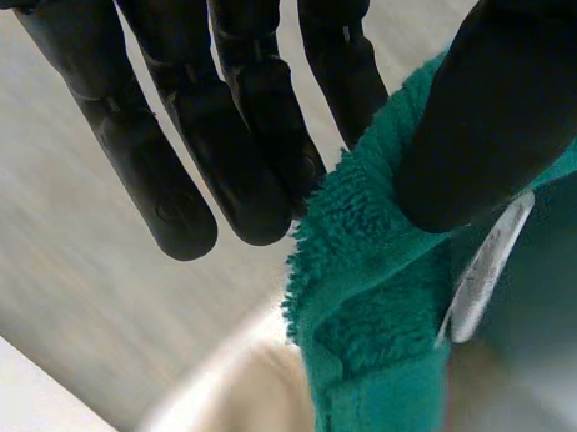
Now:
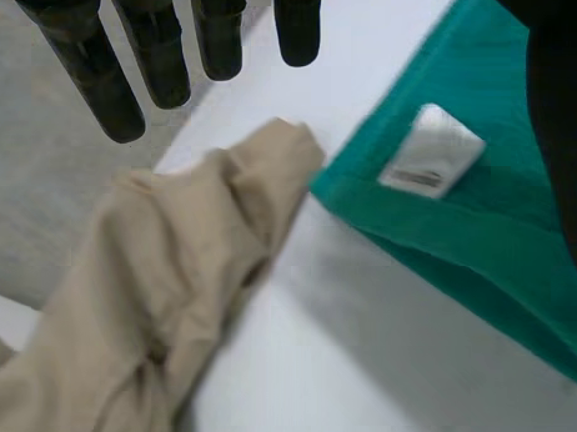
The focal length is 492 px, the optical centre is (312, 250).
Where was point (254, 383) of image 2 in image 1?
out of view
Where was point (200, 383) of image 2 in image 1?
out of view
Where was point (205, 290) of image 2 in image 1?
out of view
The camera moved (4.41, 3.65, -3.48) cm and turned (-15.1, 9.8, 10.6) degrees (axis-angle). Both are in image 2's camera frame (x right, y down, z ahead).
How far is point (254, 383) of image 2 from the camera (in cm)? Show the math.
Same point in image 1: out of view, so can't triangulate
Depth ≈ 24.1 cm
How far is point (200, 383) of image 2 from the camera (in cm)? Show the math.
Same point in image 1: out of view, so can't triangulate
Depth ≈ 27.7 cm
